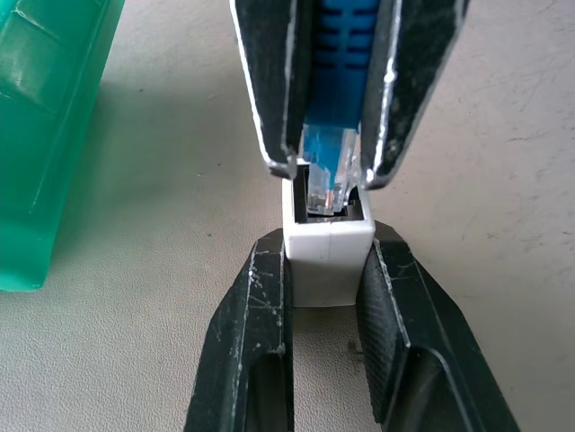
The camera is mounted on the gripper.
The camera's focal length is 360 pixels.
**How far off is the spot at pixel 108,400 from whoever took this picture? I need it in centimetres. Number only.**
8.3

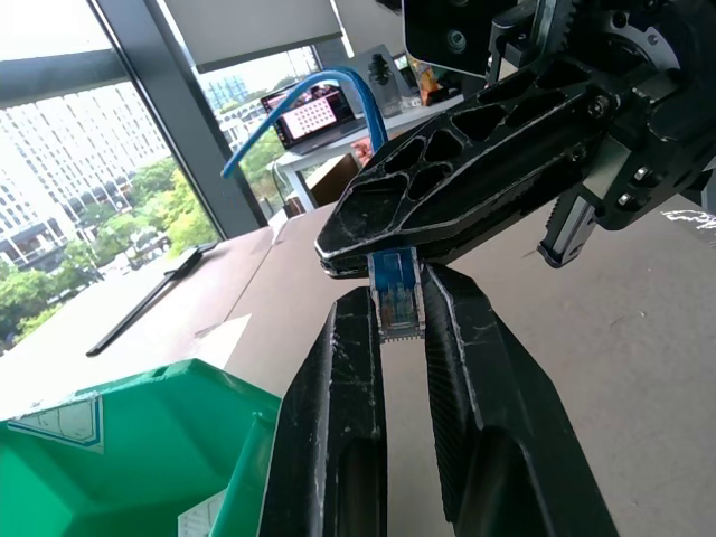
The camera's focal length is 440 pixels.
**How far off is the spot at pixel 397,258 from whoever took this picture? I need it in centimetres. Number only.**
9.5

